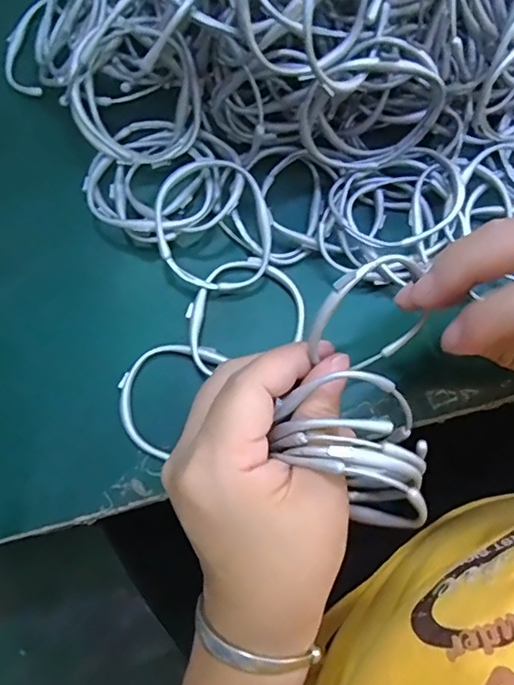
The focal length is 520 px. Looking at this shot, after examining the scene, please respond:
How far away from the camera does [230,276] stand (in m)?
0.28

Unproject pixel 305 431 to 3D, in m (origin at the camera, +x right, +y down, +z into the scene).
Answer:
(0.018, 0.034, 0.197)

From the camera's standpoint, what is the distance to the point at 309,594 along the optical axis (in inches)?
7.51

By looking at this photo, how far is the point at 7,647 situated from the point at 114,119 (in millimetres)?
910

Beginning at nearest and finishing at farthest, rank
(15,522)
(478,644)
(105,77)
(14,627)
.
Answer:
(478,644) < (15,522) < (105,77) < (14,627)

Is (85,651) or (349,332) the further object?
(85,651)

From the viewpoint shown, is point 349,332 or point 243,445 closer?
point 243,445

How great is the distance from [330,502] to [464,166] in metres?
0.20

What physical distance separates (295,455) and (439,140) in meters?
0.20

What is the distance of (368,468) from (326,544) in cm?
3.3

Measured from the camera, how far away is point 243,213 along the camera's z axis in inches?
11.05

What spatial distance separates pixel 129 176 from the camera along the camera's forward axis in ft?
0.94

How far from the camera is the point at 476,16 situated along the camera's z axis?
241 millimetres

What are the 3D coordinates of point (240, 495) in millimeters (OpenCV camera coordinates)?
(-5, 52, 175)

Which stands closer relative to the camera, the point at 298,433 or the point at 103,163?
the point at 298,433

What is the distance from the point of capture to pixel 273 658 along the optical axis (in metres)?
0.19

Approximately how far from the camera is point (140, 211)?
28.1cm

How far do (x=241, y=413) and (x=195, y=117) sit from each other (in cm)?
17.4

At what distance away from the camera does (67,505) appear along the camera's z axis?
0.816ft

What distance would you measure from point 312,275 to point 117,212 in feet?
0.36

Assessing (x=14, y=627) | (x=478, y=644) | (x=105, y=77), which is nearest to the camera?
(x=478, y=644)

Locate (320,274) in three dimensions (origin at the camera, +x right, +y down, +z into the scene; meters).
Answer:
(0.035, -0.037, 0.284)

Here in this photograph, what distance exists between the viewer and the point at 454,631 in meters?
0.18
